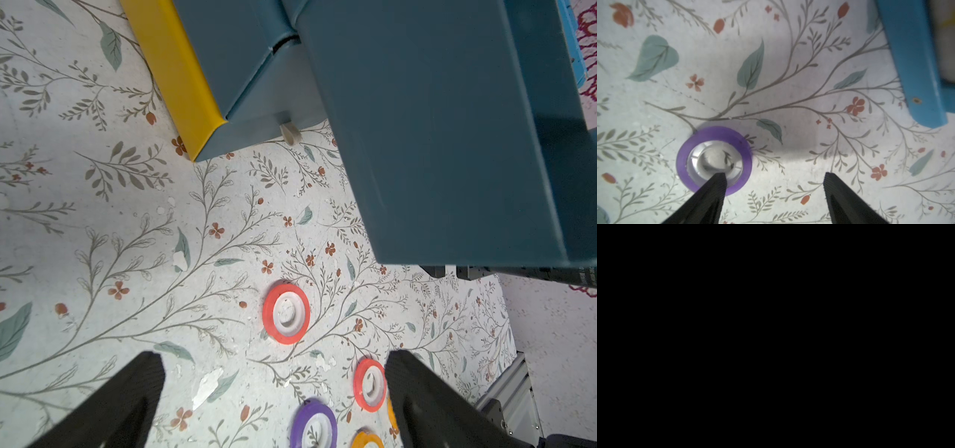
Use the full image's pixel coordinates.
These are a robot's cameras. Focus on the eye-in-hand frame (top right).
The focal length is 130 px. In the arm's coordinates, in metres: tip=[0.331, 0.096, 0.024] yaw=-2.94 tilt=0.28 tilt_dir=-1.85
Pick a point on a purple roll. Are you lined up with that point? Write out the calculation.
Purple roll: at (713, 135)
Going straight down, the gripper lands at: (772, 167)
Offset right in the image ≈ -0.046 m
Offset up in the image ≈ 0.032 m
Image right, in the arm's axes = (cos(yaw), sin(yaw)) = (cos(-2.94), sin(-2.94)) = (-0.980, -0.200)
Image up, in the arm's axes = (-sin(yaw), cos(yaw)) = (0.200, -0.980)
Move = offset right · image right + offset up · image up = -0.046 · (-0.980, -0.200) + 0.032 · (0.200, -0.980) = (0.051, -0.022) m
Target = tip + move = (0.331, 0.096) + (0.051, -0.022) = (0.382, 0.074) m
Length of the move = √(0.051² + (-0.022)²) = 0.056 m
Lined up (within 0.02 m)? 0.056 ≥ 0.02, so no
